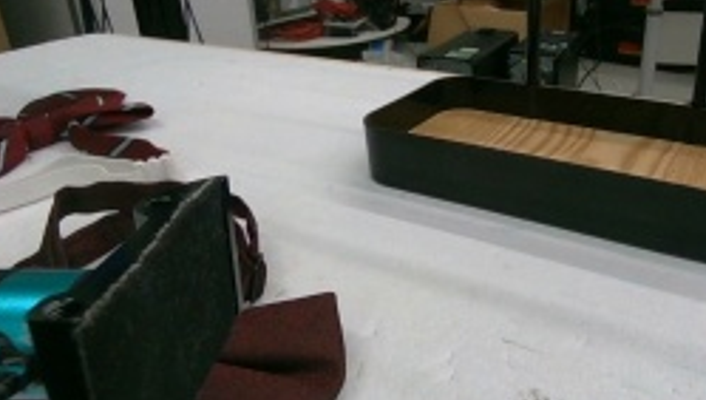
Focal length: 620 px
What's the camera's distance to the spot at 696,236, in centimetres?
21.9 centimetres.
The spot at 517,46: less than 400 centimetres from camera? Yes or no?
Yes.
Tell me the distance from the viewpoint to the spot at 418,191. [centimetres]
29.3 centimetres.
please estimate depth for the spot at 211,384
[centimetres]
17.3 centimetres.
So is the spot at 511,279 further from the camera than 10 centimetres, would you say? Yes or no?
Yes.
